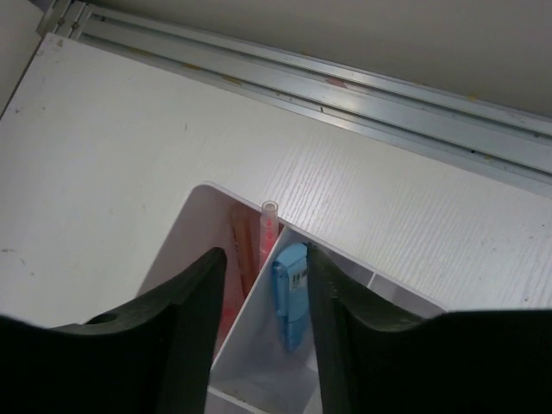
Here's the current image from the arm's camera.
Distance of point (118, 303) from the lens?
around 33.1 cm
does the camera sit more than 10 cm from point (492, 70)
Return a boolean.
true
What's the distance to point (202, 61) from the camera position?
around 38.2 cm
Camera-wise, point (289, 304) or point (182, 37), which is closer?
point (289, 304)
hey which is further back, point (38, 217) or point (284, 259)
point (38, 217)
